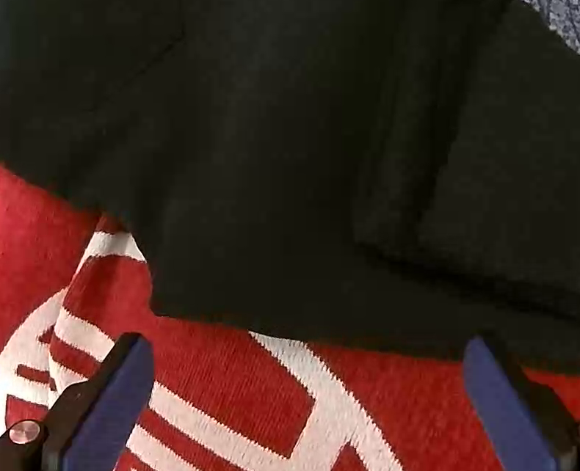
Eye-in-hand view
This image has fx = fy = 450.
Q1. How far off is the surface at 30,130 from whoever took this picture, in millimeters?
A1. It's 180 mm away.

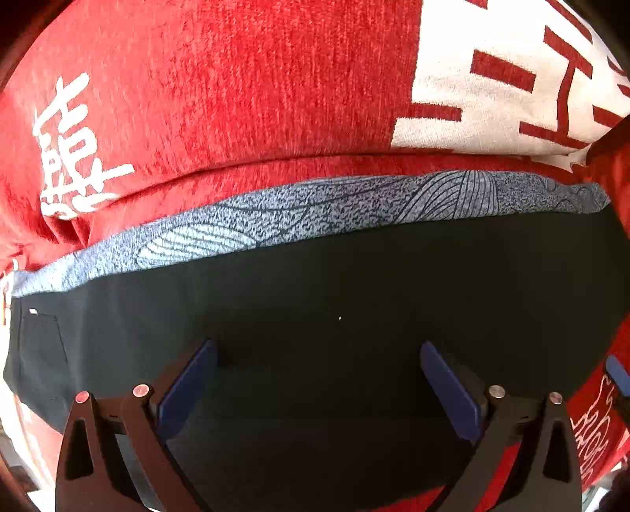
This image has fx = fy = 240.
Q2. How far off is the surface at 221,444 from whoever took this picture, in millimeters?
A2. It's 100 mm away.

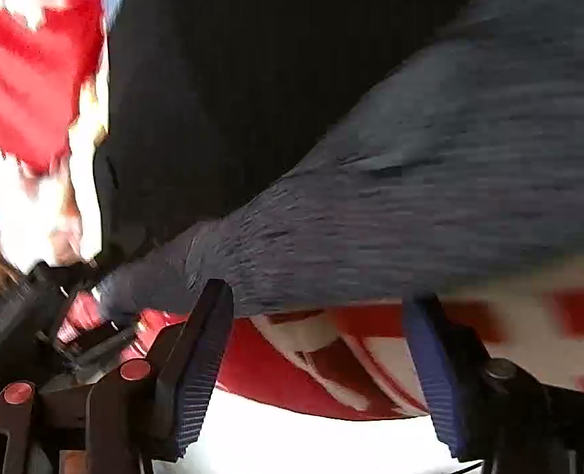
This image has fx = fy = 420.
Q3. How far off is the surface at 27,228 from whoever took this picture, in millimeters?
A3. It's 1001 mm away.

